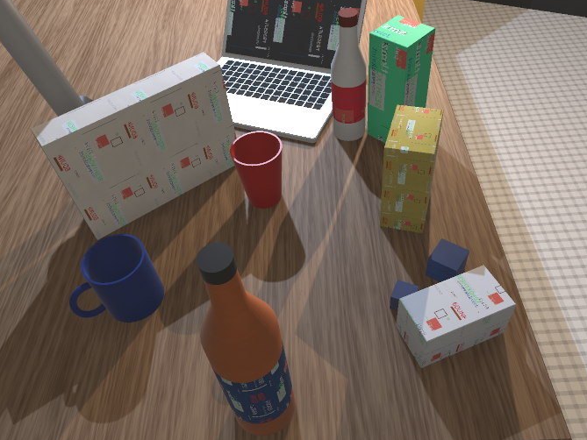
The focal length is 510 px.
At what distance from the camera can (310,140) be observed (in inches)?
37.14

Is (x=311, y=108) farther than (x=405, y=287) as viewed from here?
Yes

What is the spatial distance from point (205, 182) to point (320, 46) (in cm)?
39.9

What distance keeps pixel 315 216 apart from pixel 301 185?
2.99 inches

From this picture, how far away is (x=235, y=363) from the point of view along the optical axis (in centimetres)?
46.5

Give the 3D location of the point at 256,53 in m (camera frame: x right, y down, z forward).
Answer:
(-0.081, -0.365, 1.123)

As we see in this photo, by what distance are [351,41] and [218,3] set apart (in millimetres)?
686

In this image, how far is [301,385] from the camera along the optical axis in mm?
642

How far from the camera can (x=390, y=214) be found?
0.774 meters

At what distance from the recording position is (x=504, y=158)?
2.138m

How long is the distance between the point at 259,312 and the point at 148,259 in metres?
0.290

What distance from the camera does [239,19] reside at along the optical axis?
1121 millimetres

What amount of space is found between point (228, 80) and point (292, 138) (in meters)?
0.238

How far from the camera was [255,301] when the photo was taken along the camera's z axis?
467 millimetres

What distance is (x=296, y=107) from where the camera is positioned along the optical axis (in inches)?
39.60

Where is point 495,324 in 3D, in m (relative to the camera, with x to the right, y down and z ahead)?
(0.250, 0.130, 0.633)

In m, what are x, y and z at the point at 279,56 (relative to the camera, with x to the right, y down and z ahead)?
(-0.030, -0.353, 1.105)

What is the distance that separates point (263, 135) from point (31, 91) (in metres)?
0.659

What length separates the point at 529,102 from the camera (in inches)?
93.15
